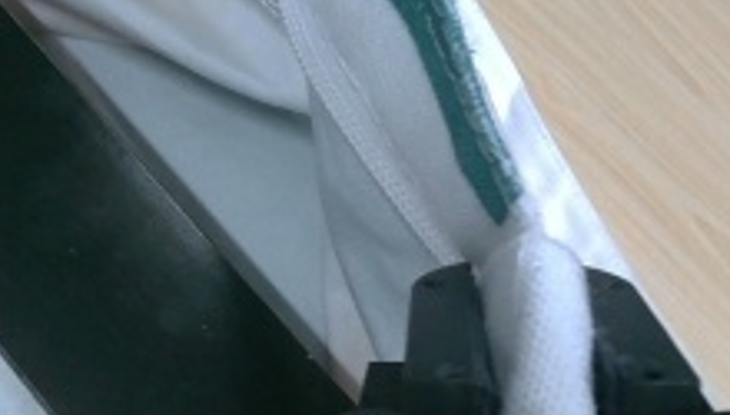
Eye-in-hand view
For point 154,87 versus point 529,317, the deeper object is point 154,87.
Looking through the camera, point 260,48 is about 9.0 in away.
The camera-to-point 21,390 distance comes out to 7.8 in.
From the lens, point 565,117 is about 11.3 in away.
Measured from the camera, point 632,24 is 12.7 in away.
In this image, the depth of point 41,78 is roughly 7.3 in.
